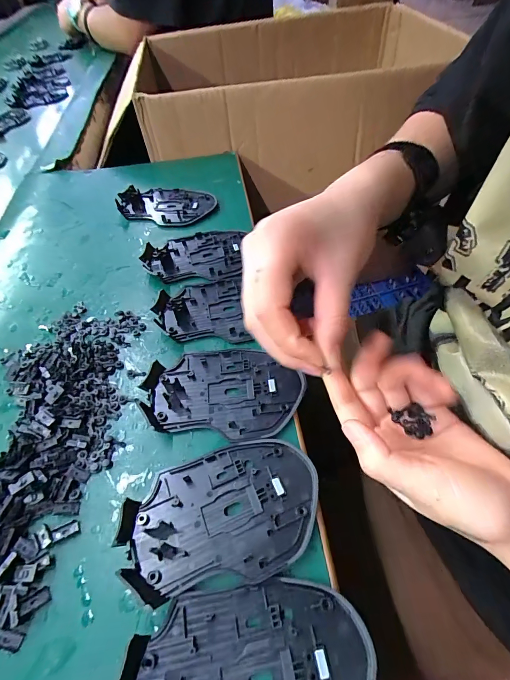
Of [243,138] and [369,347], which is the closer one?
[369,347]

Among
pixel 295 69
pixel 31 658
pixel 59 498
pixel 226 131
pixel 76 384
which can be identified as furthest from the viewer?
pixel 295 69

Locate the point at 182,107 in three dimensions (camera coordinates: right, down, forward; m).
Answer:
(-0.099, -0.316, 0.454)

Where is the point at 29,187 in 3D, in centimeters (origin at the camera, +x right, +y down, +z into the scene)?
(-30.3, -20.4, 44.9)

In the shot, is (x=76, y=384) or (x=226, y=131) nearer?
(x=76, y=384)

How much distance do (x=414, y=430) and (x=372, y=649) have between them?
0.399 ft

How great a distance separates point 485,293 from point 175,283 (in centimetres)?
26.0

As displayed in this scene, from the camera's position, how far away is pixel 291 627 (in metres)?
0.168

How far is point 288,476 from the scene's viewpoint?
0.210m

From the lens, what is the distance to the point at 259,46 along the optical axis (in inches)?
28.43

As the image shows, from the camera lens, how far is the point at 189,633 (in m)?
0.170

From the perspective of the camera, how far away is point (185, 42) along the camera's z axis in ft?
2.168

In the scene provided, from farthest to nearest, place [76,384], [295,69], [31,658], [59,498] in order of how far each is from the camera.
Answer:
[295,69], [76,384], [59,498], [31,658]

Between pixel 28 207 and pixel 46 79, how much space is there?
1.821 ft

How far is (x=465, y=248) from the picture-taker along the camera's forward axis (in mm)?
238

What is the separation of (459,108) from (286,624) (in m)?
0.375

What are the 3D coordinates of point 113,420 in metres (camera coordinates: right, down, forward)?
(-0.102, 0.058, 0.241)

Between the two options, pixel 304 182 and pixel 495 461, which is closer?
pixel 495 461

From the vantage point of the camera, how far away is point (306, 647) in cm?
16.3

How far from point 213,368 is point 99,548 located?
13.3 cm

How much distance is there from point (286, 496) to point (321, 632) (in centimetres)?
6.3

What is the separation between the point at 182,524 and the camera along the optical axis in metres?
0.196

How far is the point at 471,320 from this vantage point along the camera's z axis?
276 millimetres
